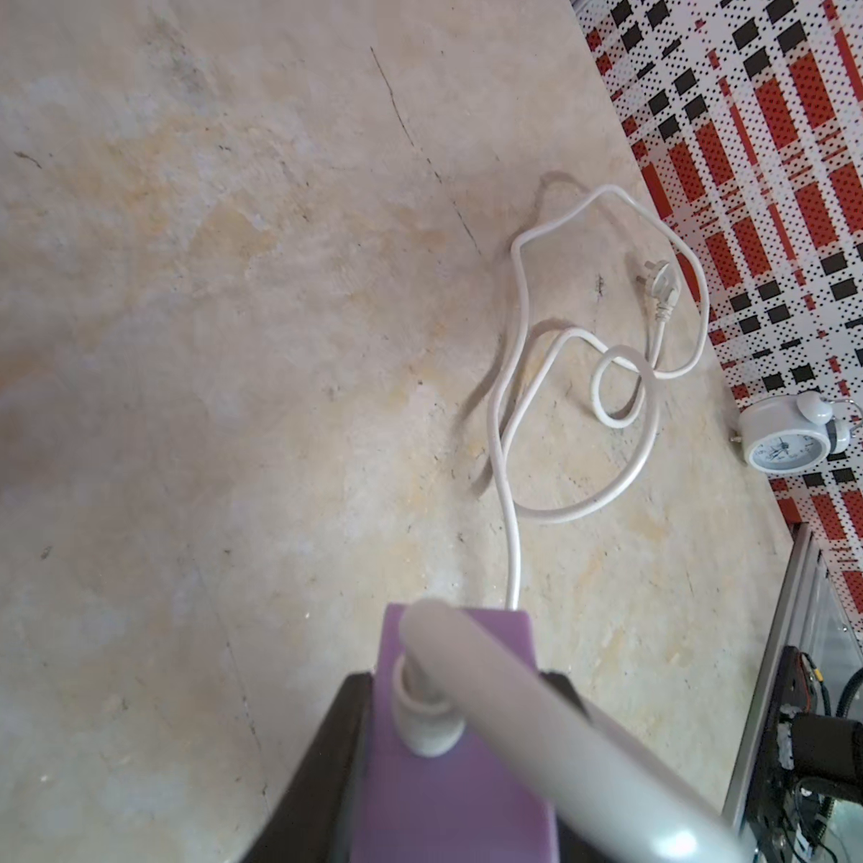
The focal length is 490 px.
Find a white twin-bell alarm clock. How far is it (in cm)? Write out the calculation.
Location: (793, 433)
Endpoints: (794, 394), (805, 469)
Size in the image = √((805 − 794)² + (469 − 394)²) = 76 px
Real size ≈ 8.8 cm
Distance from the camera = focal length × real size / size in the image = 490 × 8.8 / 76 = 56.7 cm
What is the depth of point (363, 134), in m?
0.306
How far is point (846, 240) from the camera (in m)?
0.546
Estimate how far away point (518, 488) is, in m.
0.326
